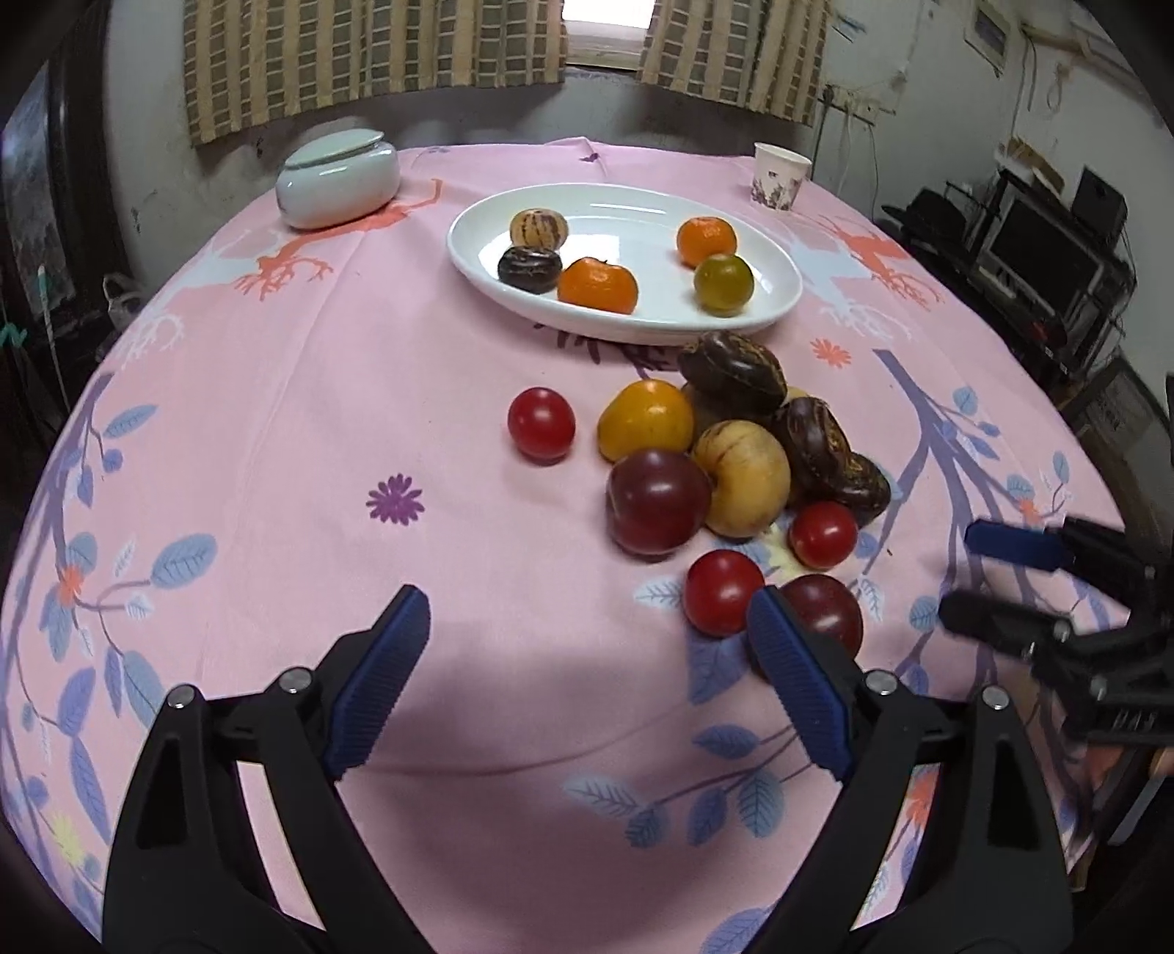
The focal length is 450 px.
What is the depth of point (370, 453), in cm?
19.2
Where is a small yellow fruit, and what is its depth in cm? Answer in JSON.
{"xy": [646, 415], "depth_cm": 18.2}
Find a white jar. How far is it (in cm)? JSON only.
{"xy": [340, 177], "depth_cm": 31.7}
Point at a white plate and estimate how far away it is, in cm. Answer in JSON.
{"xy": [625, 227], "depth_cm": 35.5}
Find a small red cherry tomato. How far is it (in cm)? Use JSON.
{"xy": [723, 581], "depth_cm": 14.4}
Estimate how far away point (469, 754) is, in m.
0.120
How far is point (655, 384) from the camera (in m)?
0.188
